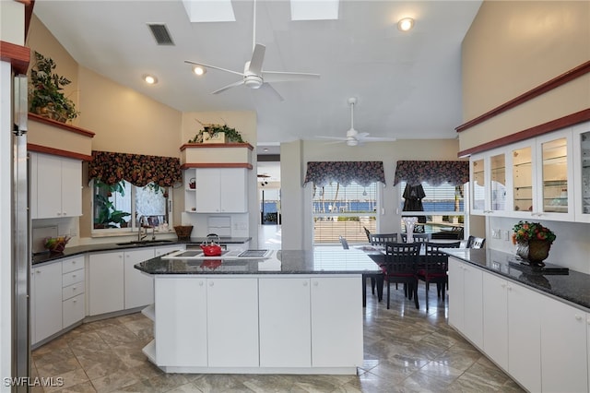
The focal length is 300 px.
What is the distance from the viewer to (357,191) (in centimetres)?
655

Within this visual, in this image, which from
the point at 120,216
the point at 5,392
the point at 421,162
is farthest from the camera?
the point at 421,162

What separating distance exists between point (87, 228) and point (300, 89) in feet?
12.1

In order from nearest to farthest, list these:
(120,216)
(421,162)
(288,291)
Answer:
(288,291), (120,216), (421,162)

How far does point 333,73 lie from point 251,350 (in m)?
3.59

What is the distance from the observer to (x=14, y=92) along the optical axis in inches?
59.8

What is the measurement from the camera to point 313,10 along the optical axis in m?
3.37

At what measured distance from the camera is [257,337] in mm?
2551

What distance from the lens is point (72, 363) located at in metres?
2.85

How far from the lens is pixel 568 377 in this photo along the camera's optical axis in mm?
1862

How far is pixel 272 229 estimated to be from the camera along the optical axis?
15242 millimetres

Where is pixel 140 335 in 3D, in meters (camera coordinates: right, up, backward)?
(-1.76, -1.59, -3.45)

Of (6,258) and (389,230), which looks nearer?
(6,258)

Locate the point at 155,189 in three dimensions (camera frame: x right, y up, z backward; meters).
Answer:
(-2.29, 0.11, -4.95)

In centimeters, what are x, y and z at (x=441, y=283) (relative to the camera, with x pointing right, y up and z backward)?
(208, -124, -430)

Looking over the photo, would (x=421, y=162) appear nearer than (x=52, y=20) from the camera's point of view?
No

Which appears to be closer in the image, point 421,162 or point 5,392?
point 5,392

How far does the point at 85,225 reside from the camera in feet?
13.9

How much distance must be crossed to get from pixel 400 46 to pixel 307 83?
1363 millimetres

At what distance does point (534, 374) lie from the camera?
84.4 inches

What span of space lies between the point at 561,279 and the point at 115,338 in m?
4.23

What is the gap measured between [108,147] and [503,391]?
17.5 ft

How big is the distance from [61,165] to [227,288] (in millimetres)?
2699
